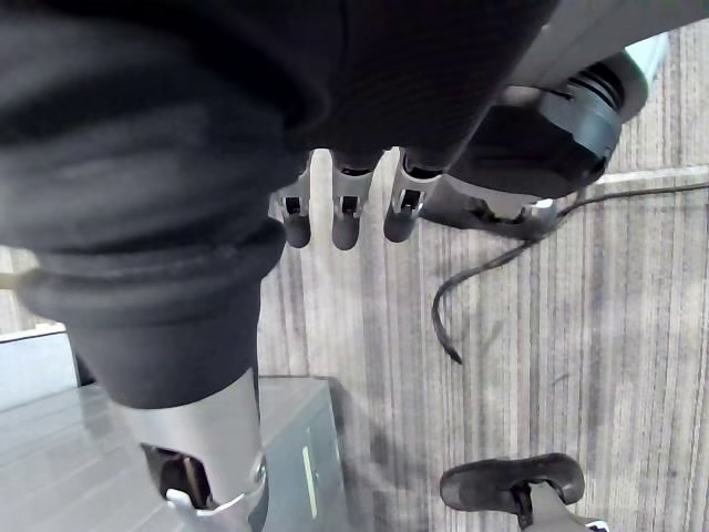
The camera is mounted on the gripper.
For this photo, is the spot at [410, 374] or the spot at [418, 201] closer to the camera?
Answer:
spot at [418, 201]
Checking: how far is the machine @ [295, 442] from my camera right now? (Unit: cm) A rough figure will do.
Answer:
39
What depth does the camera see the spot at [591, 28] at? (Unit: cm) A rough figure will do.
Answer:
12
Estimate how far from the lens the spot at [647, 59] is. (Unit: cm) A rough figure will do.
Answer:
17
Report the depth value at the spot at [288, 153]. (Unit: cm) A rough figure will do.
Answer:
6
